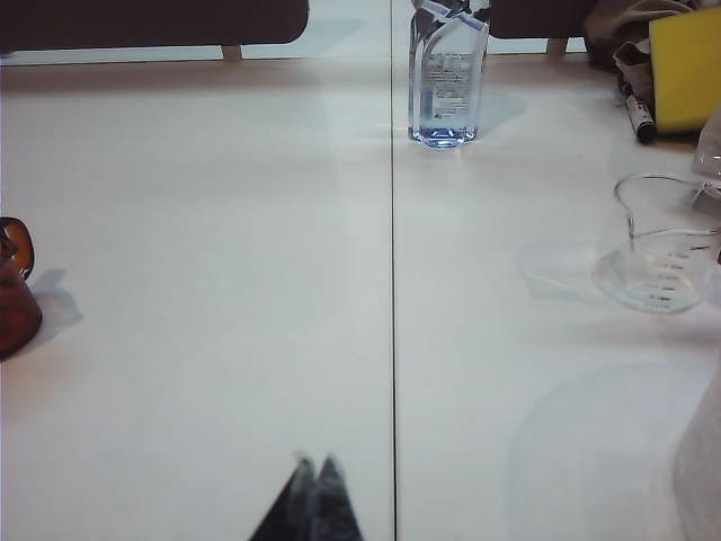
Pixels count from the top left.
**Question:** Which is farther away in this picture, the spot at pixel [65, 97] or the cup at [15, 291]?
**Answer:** The spot at pixel [65, 97].

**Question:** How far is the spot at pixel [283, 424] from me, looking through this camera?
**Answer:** 9.2 inches.

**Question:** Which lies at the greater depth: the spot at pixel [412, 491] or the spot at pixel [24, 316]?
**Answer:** The spot at pixel [24, 316].

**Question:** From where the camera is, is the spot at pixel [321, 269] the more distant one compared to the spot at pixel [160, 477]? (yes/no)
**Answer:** Yes.

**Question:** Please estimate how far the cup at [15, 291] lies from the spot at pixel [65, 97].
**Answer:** 15.3 inches.

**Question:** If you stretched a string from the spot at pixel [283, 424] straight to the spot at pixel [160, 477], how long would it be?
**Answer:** 2.1 inches.

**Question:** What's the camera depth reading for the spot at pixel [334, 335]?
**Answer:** 10.8 inches.

